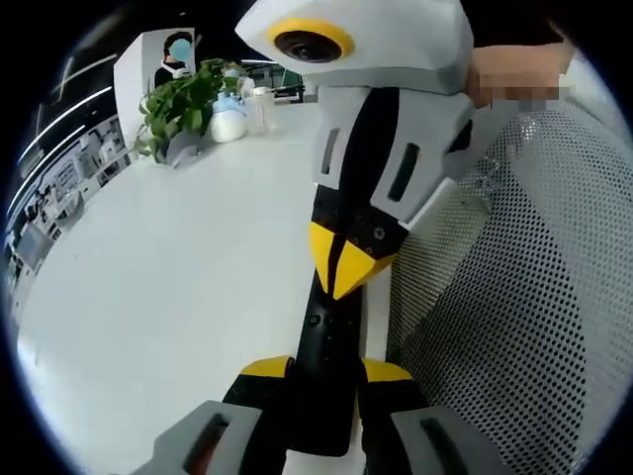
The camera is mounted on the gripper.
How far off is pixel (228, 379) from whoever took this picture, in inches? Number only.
4.4
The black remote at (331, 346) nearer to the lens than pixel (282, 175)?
yes
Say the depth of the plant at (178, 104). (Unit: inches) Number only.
13.3
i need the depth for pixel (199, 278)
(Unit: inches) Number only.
6.7
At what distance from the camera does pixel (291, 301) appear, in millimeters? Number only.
159
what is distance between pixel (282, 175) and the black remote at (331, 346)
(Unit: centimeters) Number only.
27.3
